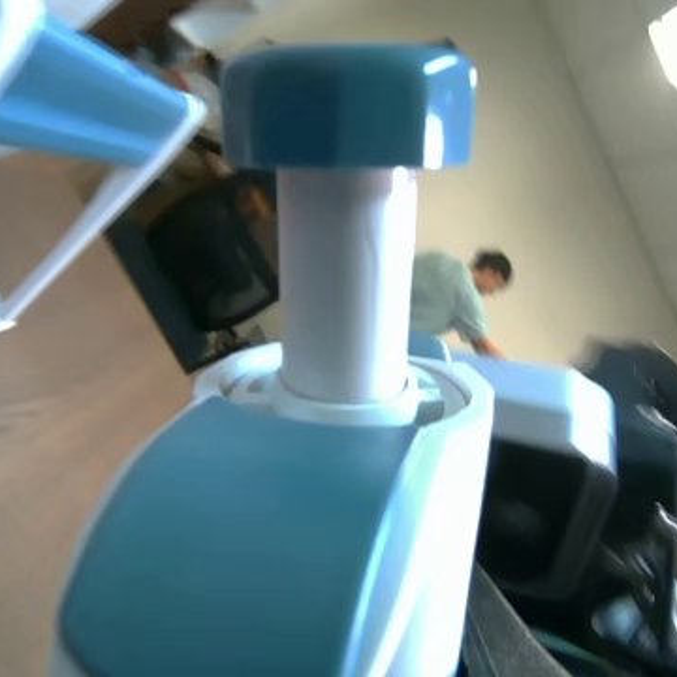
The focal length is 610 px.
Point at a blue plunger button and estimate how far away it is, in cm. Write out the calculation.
Position in the image: (350, 94)
Edge pixels: (347, 46), (347, 168)
Apparent size = 168 - 46 = 122 px
Physical size ≈ 1.3 cm
Distance from the camera = focal length · physical size / apparent size = 610 · 1.3 / 122 = 6.5 cm
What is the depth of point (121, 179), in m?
0.530
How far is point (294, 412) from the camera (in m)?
0.085
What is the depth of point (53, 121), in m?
0.356
